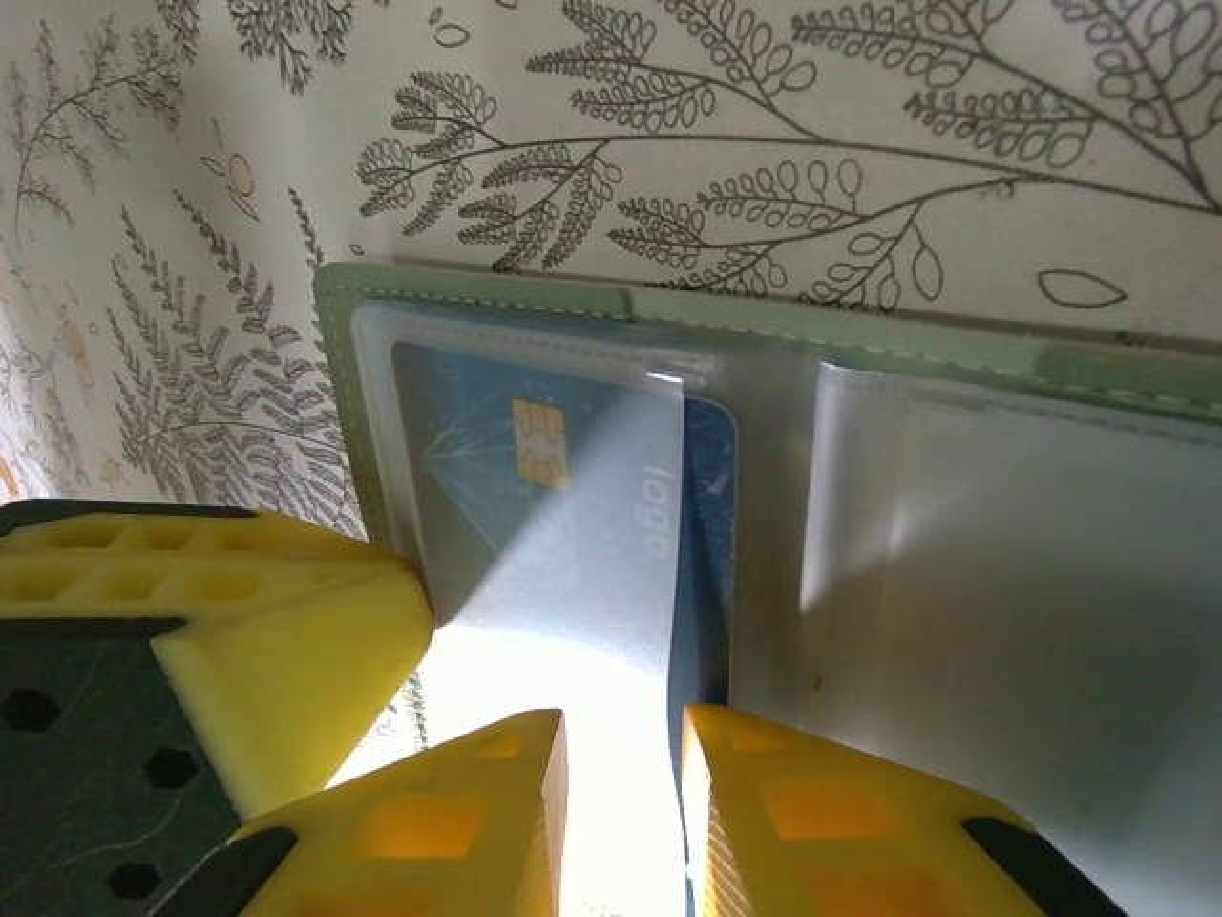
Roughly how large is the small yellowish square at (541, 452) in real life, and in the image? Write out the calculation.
Real size ≈ 1.1 cm
Endpoints: (537, 403), (544, 485)
Size in pixels = sqrt((544 - 537)^2 + (485 - 403)^2) = 82 px
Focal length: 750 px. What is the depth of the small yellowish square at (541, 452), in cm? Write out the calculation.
Depth = focal length * real size / size in pixels = 750 * 1.1 / 82 = 10.1 cm
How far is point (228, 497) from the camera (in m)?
0.188
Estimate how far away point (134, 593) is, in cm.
10.4
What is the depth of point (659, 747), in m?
0.106
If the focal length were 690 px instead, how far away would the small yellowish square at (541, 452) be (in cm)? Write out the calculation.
Depth = focal length * real size / size in pixels = 690 * 1.1 / 82 = 9.3 cm
